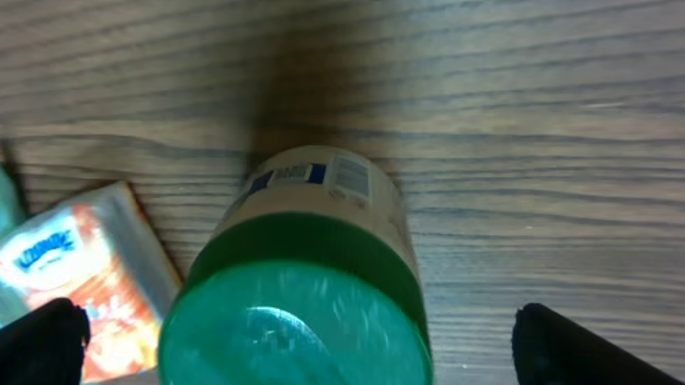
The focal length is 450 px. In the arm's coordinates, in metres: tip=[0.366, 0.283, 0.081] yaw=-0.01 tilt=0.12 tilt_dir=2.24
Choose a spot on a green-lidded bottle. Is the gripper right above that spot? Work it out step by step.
Green-lidded bottle: at (295, 326)
Where the gripper would land: (307, 324)
Gap right in the picture ≈ -0.003 m
Gap up in the picture ≈ 0.002 m
Picture right, in the arm's axes = (cos(yaw), sin(yaw)) = (cos(-0.01), sin(-0.01)) = (1.000, -0.010)
Picture up, in the arm's axes = (-sin(yaw), cos(yaw)) = (0.010, 1.000)
Move = gap right × picture right + gap up × picture up = -0.003 × (1.000, -0.010) + 0.002 × (0.010, 1.000) = (-0.003, 0.002) m
Target = tip + move = (0.366, 0.283) + (-0.003, 0.002) = (0.363, 0.285) m
Length of the move = √((-0.003)² + 0.002²) = 0.004 m
Lined up (within 0.02 m)? 0.004 < 0.02, so yes
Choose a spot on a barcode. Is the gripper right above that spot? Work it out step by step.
Barcode: at (350, 173)
Where the gripper would land: (307, 324)
Gap right in the picture ≈ 0.009 m
Gap up in the picture ≈ 0.012 m
Picture right, in the arm's axes = (cos(yaw), sin(yaw)) = (cos(-0.01), sin(-0.01)) = (1.000, -0.010)
Picture up, in the arm's axes = (-sin(yaw), cos(yaw)) = (0.010, 1.000)
Move = gap right × picture right + gap up × picture up = 0.009 × (1.000, -0.010) + 0.012 × (0.010, 1.000) = (0.009, 0.012) m
Target = tip + move = (0.366, 0.283) + (0.009, 0.012) = (0.375, 0.295) m
Length of the move = √(0.009² + 0.012²) = 0.015 m
Lined up (within 0.02 m)? 0.015 < 0.02, so yes
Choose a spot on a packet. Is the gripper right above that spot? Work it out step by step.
Packet: at (83, 254)
Where the gripper would land: (307, 324)
Gap right in the picture ≈ -0.087 m
Gap up in the picture ≈ -0.023 m, ignoring height (the point only appears above the landing spot because of the viewpoint)
Picture right, in the arm's axes = (cos(yaw), sin(yaw)) = (cos(-0.01), sin(-0.01)) = (1.000, -0.010)
Picture up, in the arm's axes = (-sin(yaw), cos(yaw)) = (0.010, 1.000)
Move = gap right × picture right + gap up × picture up = -0.087 × (1.000, -0.010) + (-0.023) × (0.010, 1.000) = (-0.087, -0.022) m
Target = tip + move = (0.366, 0.283) + (-0.087, -0.022) = (0.279, 0.261) m
Length of the move = √((-0.087)² + (-0.022)²) = 0.090 m
Lined up (within 0.02 m)? 0.090 ≥ 0.02, so no
